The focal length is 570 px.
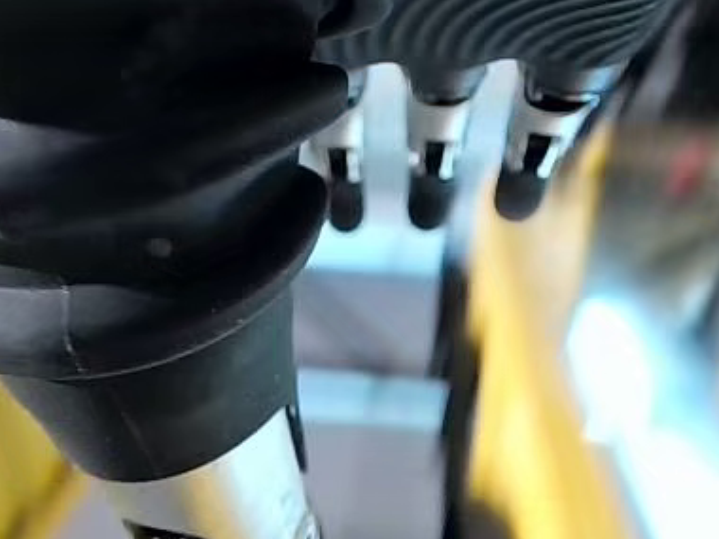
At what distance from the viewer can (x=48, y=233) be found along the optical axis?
62 millimetres

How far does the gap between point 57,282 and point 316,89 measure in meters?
0.040

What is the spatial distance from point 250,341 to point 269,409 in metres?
0.019

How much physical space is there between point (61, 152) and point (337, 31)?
0.132ft

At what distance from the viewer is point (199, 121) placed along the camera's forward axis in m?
0.061

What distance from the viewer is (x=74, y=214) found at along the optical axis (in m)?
0.060

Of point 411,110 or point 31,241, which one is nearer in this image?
point 31,241

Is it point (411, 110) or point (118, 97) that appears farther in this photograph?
point (411, 110)

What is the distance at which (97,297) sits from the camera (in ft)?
0.234

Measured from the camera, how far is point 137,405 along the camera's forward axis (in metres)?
0.085

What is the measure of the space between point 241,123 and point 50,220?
0.022 m

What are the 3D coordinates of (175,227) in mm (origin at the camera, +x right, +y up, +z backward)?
(-22, 5, -68)

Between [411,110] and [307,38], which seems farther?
[411,110]

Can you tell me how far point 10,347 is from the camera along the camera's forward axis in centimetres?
7.2

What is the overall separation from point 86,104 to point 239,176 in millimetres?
19

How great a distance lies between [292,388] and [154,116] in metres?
0.064

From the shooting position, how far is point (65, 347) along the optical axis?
0.071 meters

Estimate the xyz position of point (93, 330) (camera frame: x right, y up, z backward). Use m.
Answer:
(-0.033, -0.008, -0.071)

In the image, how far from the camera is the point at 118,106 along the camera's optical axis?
57 mm

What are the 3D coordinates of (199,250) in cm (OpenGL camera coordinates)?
(-2.0, 0.2, -7.3)

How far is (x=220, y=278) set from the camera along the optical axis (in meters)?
0.075
